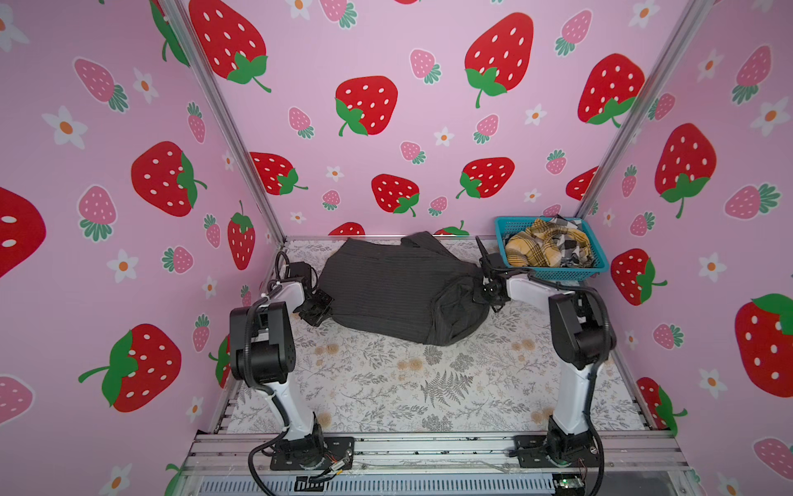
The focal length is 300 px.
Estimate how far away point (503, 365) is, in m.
0.899
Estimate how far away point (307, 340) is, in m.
0.953
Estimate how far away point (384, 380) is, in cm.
87.5
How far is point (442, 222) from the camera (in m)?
1.204
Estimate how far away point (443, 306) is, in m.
1.009
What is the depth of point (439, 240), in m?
1.216
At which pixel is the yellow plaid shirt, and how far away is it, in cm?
(537, 246), 107.1 cm
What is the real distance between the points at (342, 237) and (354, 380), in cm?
61.5
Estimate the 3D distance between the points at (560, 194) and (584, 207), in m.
0.105
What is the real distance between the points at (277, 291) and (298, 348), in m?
0.374
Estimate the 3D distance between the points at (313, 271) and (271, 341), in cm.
38.0
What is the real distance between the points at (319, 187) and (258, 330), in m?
0.677
